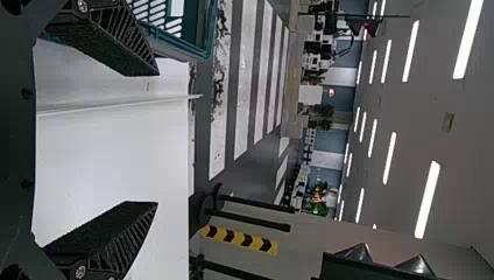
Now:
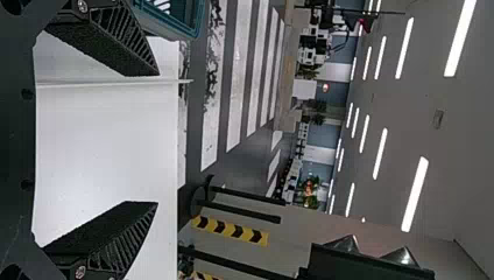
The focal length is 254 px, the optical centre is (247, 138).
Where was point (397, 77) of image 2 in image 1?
[404, 80]
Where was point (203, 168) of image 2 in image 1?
[211, 177]
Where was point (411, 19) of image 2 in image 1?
[417, 21]
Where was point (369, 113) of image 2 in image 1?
[377, 117]
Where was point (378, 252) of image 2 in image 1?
[392, 261]
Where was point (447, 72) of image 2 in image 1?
[456, 75]
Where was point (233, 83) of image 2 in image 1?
[239, 91]
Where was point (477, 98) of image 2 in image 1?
[488, 100]
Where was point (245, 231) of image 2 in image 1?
[254, 240]
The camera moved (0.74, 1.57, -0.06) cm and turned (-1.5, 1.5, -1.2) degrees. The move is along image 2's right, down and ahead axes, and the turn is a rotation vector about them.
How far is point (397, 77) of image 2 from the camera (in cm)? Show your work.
Match in image 1: (404, 80)
Lens distortion: small
Corrected for the turn = (404, 80) rotated by (1.5, -1.5, 1.2) degrees = (397, 77)
Disparity in x = 397 - 397 = 0 px, too small to triangulate
Estimated depth ≈ 560.3 cm
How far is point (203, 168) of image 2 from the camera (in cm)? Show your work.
Match in image 1: (211, 177)
Lens distortion: small
Corrected for the turn = (211, 177) rotated by (1.5, -1.5, 1.2) degrees = (204, 170)
Disparity in y = 170 - 168 = 2 px, too small to triangulate
Estimated depth ≈ 268.0 cm
